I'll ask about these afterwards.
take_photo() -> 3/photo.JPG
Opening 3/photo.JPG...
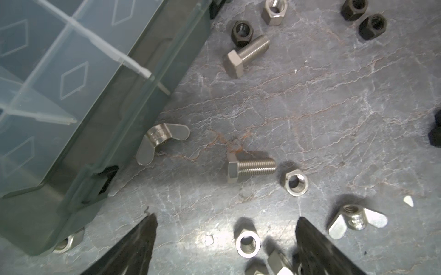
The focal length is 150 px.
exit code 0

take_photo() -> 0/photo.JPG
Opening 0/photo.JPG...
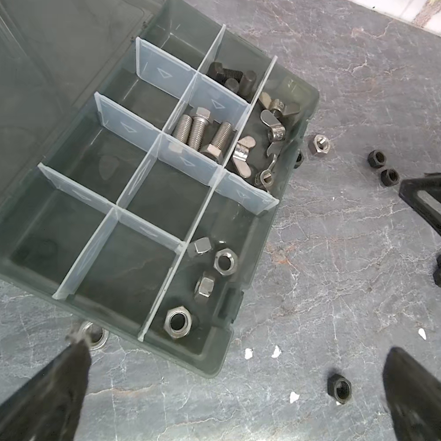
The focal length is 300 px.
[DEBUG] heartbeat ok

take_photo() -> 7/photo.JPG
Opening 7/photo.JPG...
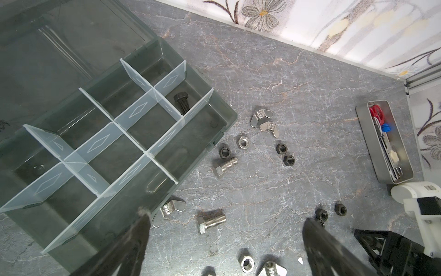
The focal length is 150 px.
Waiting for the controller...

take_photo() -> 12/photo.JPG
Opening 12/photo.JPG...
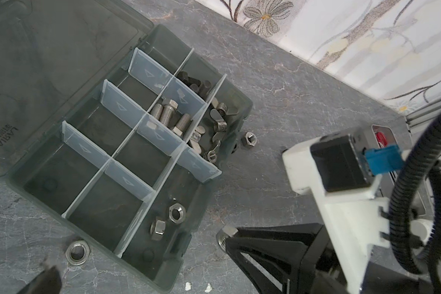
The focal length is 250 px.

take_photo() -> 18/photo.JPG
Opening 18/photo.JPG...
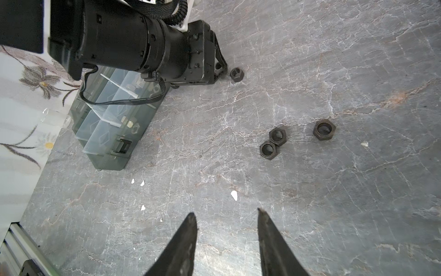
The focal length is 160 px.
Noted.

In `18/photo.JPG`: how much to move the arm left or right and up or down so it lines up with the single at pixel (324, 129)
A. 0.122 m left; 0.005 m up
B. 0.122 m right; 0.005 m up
B
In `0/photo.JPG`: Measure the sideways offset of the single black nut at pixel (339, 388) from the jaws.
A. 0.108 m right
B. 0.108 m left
A
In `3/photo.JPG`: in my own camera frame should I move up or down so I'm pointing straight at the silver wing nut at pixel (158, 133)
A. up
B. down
A
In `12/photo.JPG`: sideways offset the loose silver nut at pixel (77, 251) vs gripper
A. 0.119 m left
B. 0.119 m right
A
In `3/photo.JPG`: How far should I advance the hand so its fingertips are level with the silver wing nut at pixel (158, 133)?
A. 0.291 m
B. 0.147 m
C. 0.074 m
C
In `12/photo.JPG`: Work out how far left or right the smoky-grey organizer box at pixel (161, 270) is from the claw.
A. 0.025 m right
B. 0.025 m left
B
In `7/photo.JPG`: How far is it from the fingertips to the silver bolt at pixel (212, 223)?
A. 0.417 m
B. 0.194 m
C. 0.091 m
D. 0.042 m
B
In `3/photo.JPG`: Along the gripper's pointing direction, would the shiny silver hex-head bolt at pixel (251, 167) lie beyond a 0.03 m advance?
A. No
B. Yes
B
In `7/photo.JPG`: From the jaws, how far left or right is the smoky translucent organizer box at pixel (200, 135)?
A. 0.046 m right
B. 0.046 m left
B
